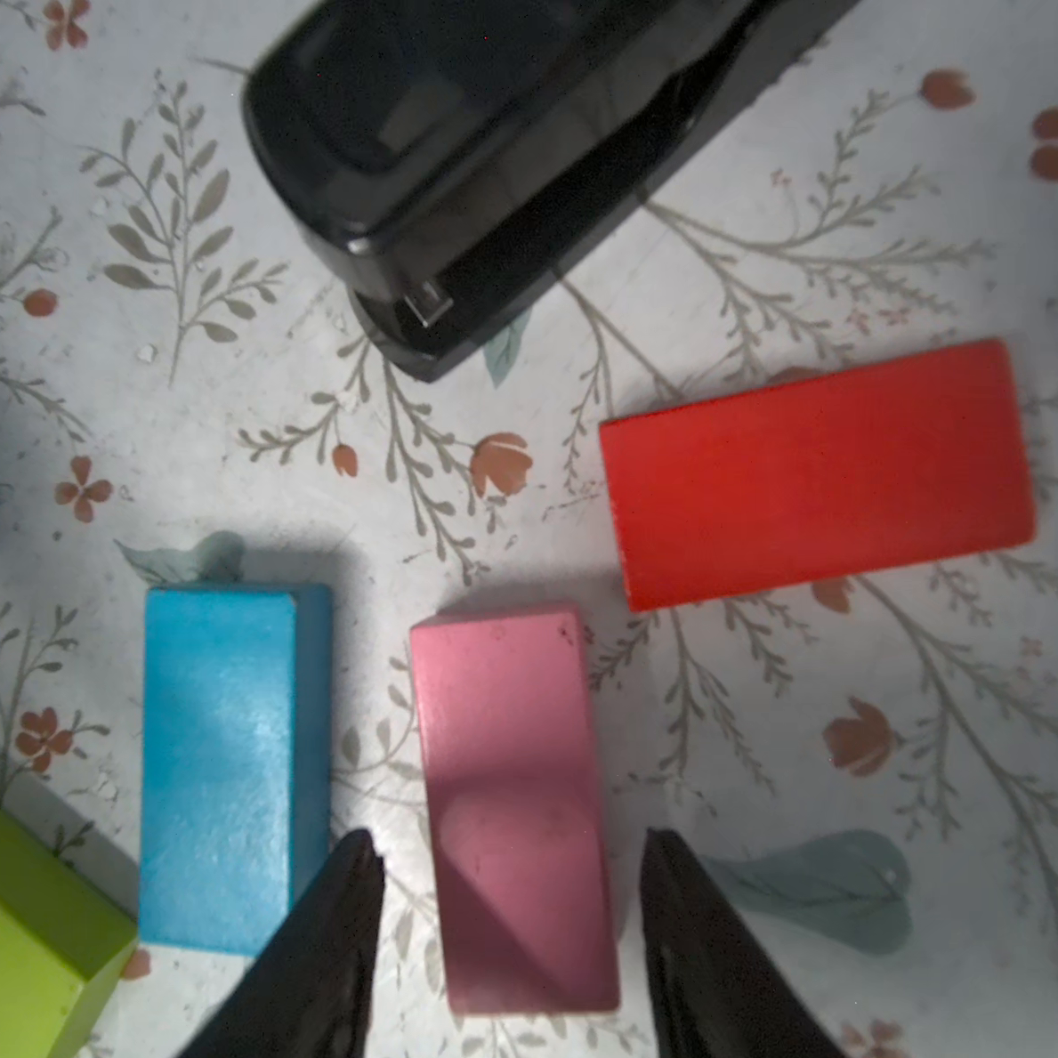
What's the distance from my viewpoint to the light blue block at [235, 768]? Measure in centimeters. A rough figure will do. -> 10 cm.
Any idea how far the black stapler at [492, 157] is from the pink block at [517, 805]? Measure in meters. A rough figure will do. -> 0.09 m.
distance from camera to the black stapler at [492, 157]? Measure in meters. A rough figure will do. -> 0.07 m.
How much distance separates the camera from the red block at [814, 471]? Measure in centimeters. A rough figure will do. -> 9 cm.
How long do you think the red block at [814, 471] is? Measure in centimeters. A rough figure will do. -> 6 cm.
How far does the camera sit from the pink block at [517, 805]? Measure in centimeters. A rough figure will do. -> 10 cm.
